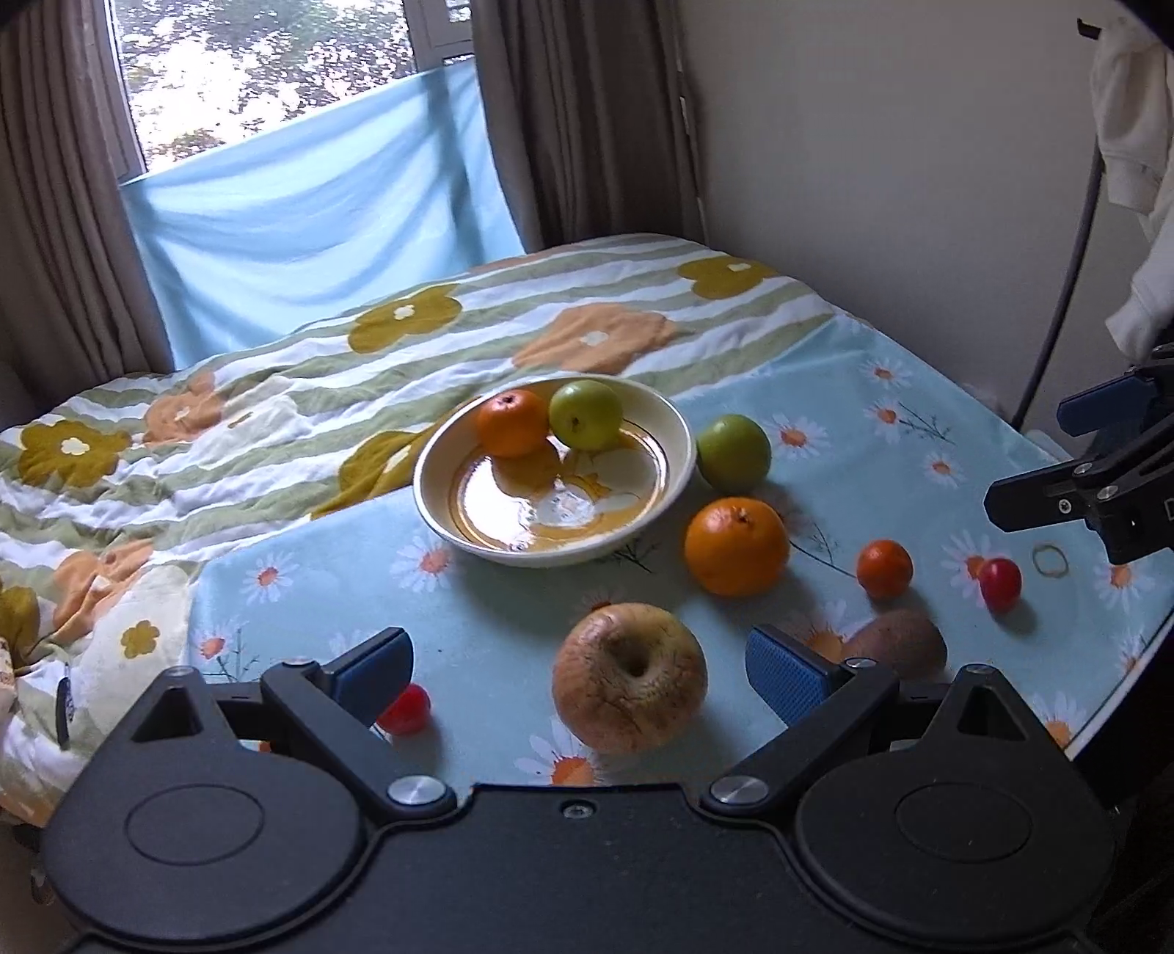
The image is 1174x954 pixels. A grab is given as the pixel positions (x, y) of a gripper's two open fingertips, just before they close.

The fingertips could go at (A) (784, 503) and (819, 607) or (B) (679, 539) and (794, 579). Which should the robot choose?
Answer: B

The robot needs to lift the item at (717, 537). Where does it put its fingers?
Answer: [[677, 552], [797, 561]]

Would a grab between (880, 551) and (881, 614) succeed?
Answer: Yes

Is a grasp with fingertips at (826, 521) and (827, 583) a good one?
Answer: No

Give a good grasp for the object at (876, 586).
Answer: [[820, 558], [935, 611]]

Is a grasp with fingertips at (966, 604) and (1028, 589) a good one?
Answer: Yes

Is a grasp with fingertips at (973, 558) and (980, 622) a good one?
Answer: No

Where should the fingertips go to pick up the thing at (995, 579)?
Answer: [[965, 567], [1025, 614]]

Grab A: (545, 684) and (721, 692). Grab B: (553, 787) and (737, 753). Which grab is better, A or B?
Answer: A

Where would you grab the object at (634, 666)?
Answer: [[537, 701], [725, 675]]

